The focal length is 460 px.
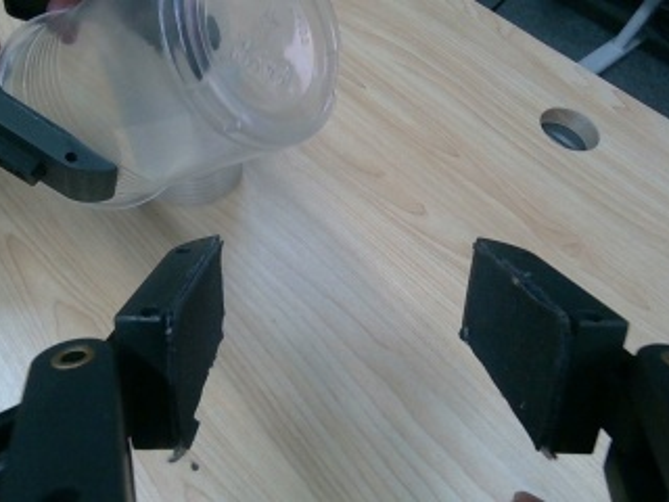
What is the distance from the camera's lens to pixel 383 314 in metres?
0.282

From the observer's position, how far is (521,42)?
0.449 meters

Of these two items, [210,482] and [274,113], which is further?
[210,482]

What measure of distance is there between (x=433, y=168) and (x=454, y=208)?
3.7cm

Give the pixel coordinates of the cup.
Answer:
(182, 86)

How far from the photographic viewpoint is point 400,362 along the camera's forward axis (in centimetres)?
26.8

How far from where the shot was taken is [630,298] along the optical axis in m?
0.316

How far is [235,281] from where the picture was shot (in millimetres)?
277

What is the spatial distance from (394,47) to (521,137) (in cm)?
14.1

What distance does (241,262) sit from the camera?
285mm

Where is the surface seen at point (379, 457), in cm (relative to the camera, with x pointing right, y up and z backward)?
(2.3, -10.8, -24.0)

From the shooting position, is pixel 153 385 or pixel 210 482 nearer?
pixel 153 385

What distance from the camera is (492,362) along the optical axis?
93 mm

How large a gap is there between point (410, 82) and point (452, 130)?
0.200 feet

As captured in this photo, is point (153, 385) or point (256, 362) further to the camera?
point (256, 362)

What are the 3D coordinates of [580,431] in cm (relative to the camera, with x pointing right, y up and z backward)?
(3.9, -2.9, -7.6)

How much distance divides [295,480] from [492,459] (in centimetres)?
10.6

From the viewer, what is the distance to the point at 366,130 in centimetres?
36.0
